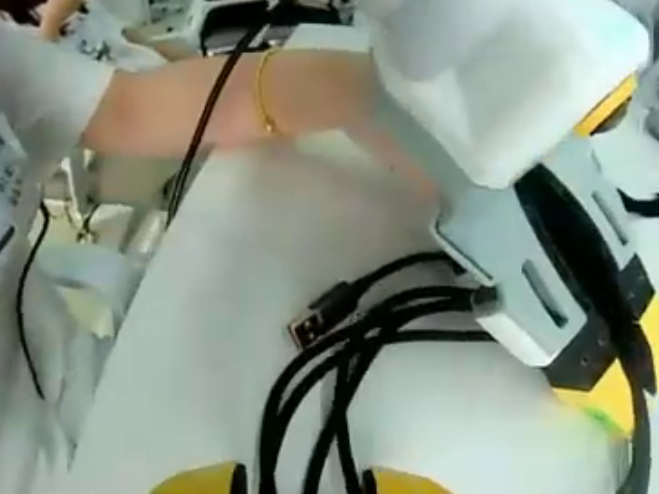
From this vantage point, how far off is the spot at pixel (x=375, y=183)? (Unit: centimetres)
roughly 22.0cm
Check: the spot at pixel (x=257, y=254) nearer than 8cm to camera? Write 1 for yes and 0 for no.
0
Estimate how far from the lens the spot at pixel (x=308, y=85) is. (Unit: centimetres)
roughly 19.1cm
What's the distance from my viewpoint to the USB plug at (x=315, y=321)? (Unit: centimetres)
roughly 15.5cm
How far into the scene is the spot at pixel (x=96, y=165), counting from the camera? (Unit: centimetres)
roughly 71.5cm
Out of the spot at pixel (x=234, y=332) and the spot at pixel (x=256, y=484), which one is the farther away?
the spot at pixel (x=234, y=332)
